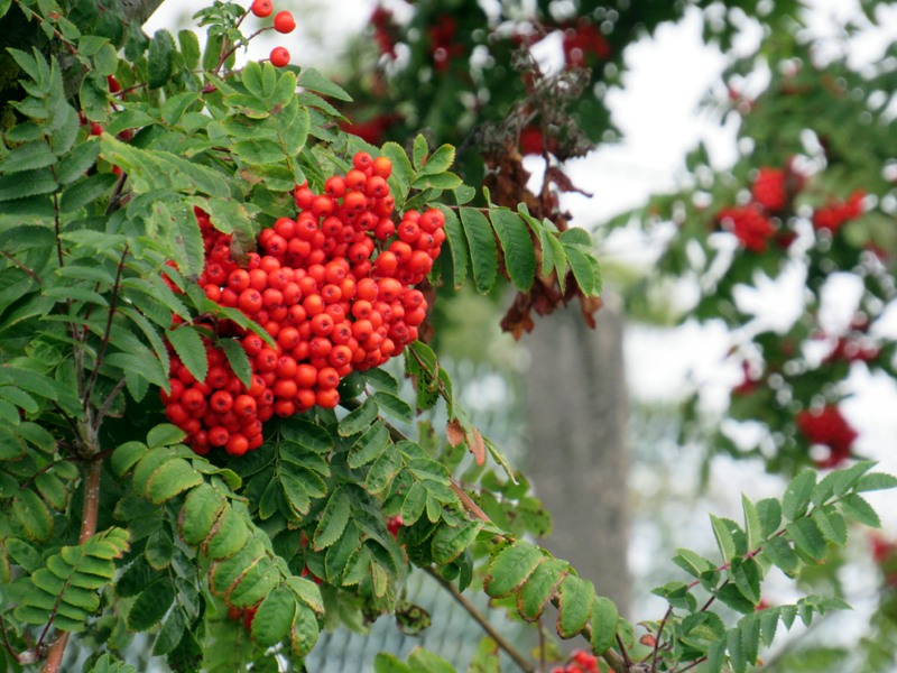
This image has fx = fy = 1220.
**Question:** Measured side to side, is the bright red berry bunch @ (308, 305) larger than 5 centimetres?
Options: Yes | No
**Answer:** Yes

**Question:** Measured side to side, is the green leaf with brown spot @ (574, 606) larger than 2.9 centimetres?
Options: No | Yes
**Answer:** No

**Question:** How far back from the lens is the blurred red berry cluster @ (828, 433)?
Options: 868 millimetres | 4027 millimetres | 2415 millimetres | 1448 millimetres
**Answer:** 1448 millimetres

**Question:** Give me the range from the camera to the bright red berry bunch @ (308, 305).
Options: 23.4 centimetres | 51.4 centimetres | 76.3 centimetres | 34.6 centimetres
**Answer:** 51.4 centimetres

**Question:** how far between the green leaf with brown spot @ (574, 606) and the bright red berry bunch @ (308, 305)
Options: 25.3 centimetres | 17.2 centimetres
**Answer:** 17.2 centimetres

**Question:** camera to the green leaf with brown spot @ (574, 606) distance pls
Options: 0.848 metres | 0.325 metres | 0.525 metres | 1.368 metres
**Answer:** 0.525 metres

